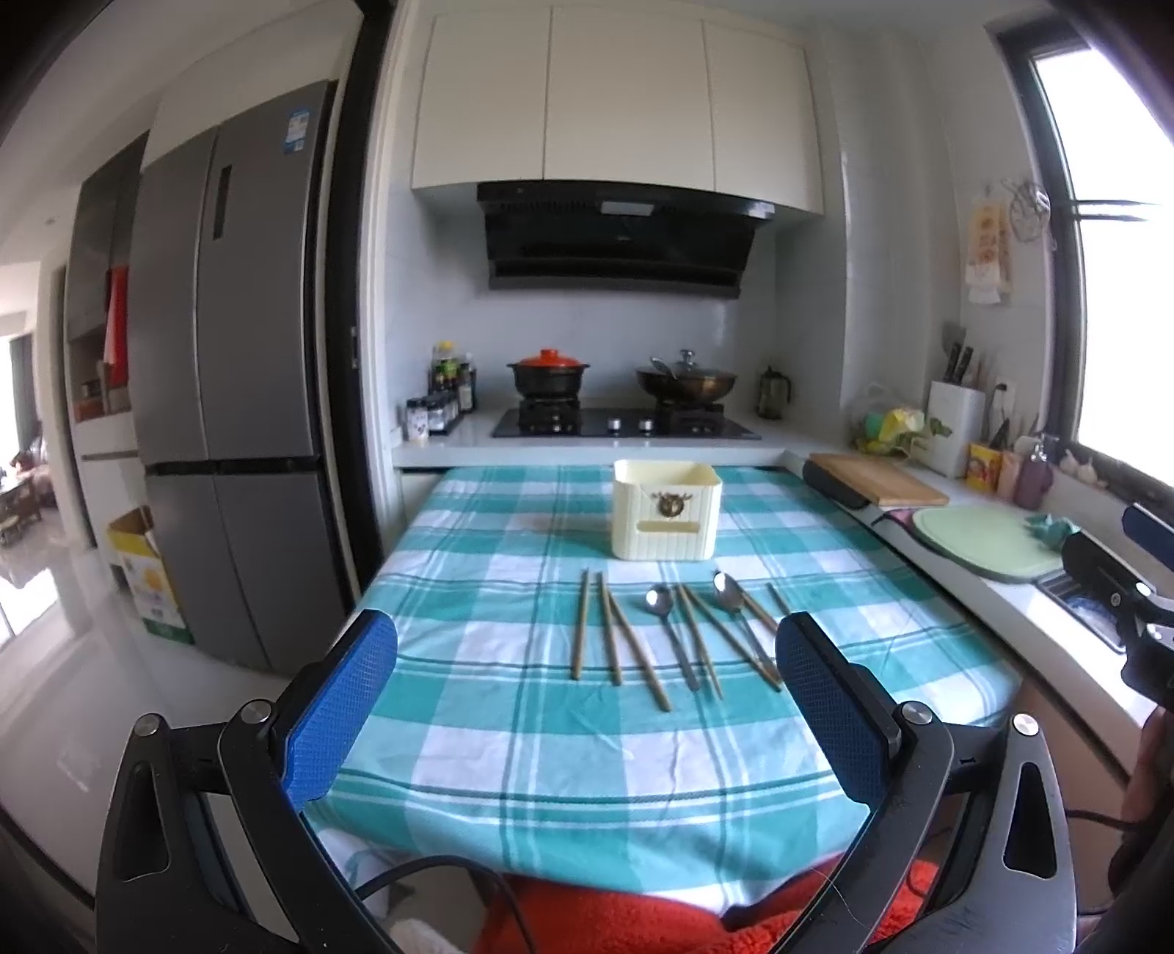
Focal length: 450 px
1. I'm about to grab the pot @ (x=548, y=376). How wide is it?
approx. 20.2 cm
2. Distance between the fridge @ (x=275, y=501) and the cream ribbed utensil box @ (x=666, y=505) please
approx. 104.4 cm
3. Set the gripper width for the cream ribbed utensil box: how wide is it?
approx. 16.1 cm
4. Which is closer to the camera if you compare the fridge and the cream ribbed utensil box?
the cream ribbed utensil box
